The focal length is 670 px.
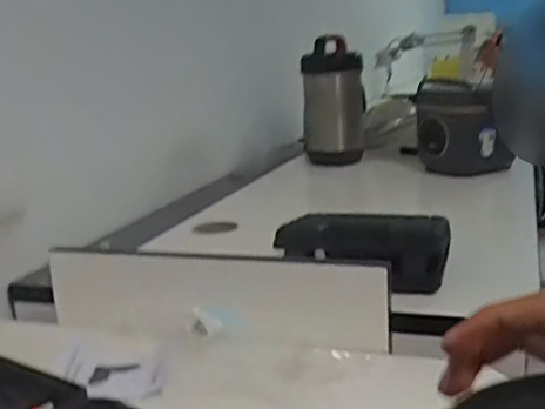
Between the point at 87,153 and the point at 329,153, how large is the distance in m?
0.642

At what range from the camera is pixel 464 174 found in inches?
59.07

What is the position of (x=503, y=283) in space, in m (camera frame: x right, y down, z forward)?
(0.334, 0.115, 0.950)

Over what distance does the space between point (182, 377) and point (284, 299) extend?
0.428 ft

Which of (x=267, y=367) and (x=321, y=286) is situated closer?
(x=267, y=367)

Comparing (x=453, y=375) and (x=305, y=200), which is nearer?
(x=453, y=375)

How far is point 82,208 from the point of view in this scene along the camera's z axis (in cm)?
181.2

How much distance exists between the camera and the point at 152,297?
0.733 m

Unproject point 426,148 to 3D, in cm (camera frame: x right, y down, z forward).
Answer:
(34.9, -12.6, 149.3)

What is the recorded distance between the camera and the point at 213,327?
2.288 ft

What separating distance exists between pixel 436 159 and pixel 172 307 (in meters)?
0.935

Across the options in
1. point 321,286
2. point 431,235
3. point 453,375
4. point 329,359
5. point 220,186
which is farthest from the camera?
point 220,186

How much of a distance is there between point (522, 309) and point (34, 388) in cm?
48.2

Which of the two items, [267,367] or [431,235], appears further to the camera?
[431,235]

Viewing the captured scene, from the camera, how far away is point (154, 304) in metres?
0.731

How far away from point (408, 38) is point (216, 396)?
4.332ft

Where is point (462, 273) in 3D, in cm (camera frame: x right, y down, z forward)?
(27.2, 9.9, 94.5)

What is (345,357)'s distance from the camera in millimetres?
618

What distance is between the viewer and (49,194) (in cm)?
180.5

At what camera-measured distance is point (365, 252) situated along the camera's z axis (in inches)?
31.39

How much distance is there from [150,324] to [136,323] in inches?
0.76

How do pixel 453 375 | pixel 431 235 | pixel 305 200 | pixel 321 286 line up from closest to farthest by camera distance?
pixel 453 375, pixel 321 286, pixel 431 235, pixel 305 200

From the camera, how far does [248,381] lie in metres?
0.615
